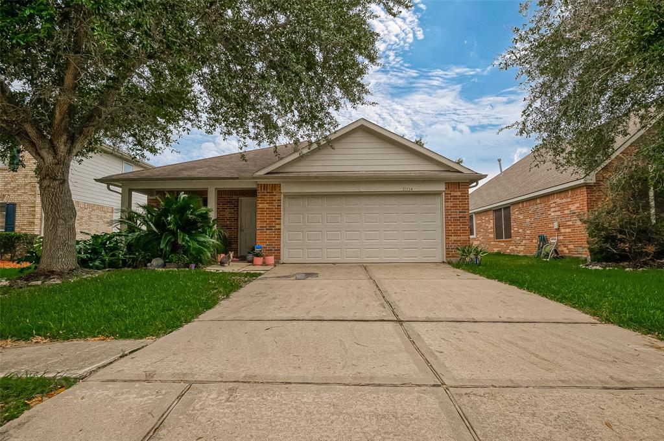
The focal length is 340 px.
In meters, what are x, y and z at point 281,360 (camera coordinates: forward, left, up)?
(2.84, 0.42, -1.16)

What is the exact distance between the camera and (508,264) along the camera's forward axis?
1002 cm

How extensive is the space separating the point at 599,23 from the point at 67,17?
33.8 ft

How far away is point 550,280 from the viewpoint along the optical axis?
6.67 meters

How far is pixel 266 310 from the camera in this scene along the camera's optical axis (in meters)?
4.57

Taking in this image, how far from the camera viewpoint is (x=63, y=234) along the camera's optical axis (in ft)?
24.5

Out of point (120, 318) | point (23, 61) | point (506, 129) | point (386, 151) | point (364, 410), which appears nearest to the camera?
point (364, 410)

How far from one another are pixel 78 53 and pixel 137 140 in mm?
2954

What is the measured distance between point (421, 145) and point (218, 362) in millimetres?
9339

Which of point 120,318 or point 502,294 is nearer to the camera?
point 120,318

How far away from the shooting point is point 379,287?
606cm

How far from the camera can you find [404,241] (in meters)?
10.4

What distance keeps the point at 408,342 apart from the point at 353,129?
334 inches

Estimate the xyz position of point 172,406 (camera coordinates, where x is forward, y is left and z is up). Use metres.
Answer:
(2.13, 0.99, -1.15)

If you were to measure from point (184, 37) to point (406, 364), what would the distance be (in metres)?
6.34

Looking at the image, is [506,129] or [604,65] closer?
[604,65]

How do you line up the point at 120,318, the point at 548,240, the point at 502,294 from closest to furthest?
the point at 120,318 < the point at 502,294 < the point at 548,240

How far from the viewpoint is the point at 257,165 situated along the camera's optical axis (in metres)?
12.5

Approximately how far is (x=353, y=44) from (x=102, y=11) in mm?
5176

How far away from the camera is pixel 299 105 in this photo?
26.8 feet

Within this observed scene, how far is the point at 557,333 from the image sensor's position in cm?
362

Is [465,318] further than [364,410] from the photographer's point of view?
Yes

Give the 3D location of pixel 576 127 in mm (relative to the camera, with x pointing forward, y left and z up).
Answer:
(8344, -5941, 2272)
